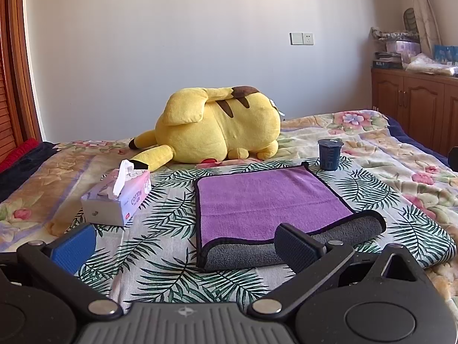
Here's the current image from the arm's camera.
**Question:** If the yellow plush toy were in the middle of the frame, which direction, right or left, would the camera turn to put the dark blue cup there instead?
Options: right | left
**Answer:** right

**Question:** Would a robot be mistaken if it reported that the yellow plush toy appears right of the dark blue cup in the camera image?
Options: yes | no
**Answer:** yes

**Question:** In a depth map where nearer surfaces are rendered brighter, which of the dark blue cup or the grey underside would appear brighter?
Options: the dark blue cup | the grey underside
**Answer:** the grey underside

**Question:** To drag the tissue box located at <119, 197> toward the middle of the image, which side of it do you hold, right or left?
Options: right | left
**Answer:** right

